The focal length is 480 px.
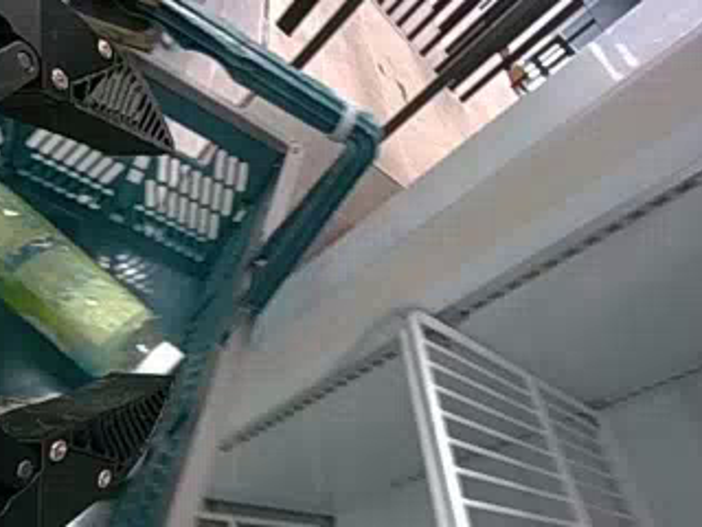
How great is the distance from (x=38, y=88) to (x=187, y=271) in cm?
16.0

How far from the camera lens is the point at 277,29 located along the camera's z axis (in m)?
1.212

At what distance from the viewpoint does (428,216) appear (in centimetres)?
28.1

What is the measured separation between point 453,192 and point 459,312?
0.108 meters

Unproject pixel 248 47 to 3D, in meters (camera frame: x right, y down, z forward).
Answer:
(-0.036, -0.076, 0.165)

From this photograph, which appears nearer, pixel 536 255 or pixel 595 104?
pixel 595 104

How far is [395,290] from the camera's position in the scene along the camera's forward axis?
324 mm

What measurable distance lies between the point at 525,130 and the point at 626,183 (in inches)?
2.80

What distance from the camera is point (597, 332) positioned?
0.399 m

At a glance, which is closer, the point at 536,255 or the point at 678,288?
the point at 536,255

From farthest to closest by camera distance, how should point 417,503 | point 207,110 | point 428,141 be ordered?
point 428,141, point 417,503, point 207,110

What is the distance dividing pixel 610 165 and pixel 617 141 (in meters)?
0.016

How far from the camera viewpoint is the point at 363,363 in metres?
0.392

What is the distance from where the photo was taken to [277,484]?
61.8 centimetres

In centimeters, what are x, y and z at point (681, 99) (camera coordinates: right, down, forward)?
(16.1, -8.0, 23.5)

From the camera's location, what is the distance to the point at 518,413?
0.441 m

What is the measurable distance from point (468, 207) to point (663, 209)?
12.2 cm

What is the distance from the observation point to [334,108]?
0.176m

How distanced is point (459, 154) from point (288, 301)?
0.160 meters

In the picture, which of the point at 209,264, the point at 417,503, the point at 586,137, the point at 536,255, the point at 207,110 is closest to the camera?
the point at 207,110

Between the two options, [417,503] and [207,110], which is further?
[417,503]

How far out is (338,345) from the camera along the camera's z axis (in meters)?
0.368

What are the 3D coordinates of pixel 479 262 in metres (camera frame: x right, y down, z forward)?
(0.083, -0.001, 0.311)
